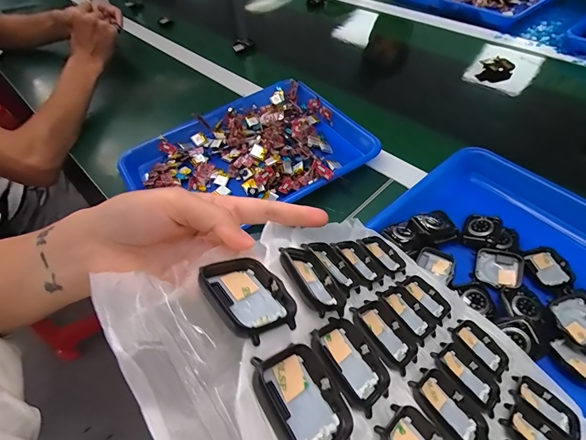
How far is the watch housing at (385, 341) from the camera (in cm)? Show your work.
Edges: (350, 308), (405, 367)
Actual size ≈ 5.2 cm
Size in the image = √((405 − 350)² + (367 − 308)²) = 81 px
Focal length ≈ 340 px
Depth = focal length × actual size / size in the image = 340 × 5.2 / 81 = 21.8 cm
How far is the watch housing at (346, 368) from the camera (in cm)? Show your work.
Edges: (314, 331), (372, 415)
Actual size ≈ 5.3 cm
Size in the image = √((372 − 314)² + (415 − 331)²) = 102 px
Depth = focal length × actual size / size in the image = 340 × 5.3 / 102 = 17.7 cm
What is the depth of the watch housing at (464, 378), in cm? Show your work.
Edges: (441, 350), (498, 402)
Actual size ≈ 5.3 cm
Size in the image = √((498 − 441)² + (402 − 350)²) = 77 px
Depth = focal length × actual size / size in the image = 340 × 5.3 / 77 = 23.4 cm
